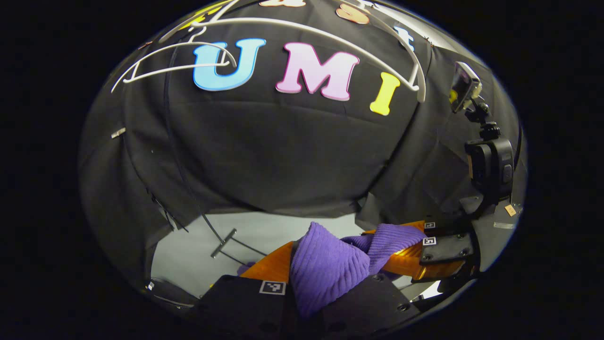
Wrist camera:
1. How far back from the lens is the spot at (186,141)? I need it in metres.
Approx. 0.545 metres
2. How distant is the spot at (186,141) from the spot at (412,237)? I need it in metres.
Approx. 0.820 metres
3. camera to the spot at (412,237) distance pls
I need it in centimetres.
Approx. 11.3 centimetres
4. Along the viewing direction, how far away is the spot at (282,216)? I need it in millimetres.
Approx. 920 millimetres
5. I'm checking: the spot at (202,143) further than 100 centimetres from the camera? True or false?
False
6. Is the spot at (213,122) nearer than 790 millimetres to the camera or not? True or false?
True
